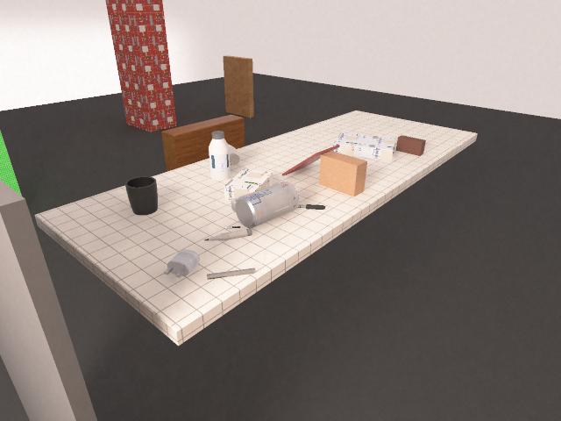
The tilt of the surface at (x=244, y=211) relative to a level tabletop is 90°.
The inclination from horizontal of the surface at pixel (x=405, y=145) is 90°.
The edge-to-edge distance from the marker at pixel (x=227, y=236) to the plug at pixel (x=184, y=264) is 6.1 centimetres.
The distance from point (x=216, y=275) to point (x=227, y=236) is 11.6 centimetres.
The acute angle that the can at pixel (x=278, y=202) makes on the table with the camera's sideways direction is 42°.
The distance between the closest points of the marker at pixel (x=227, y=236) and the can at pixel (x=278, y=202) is 0.7 centimetres.
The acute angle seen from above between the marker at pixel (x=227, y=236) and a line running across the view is 21°.
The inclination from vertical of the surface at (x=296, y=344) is 90°.
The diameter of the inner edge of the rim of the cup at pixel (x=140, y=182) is 5.4 centimetres.
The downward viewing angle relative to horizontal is 28°.
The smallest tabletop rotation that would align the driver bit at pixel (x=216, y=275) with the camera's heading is 76°.
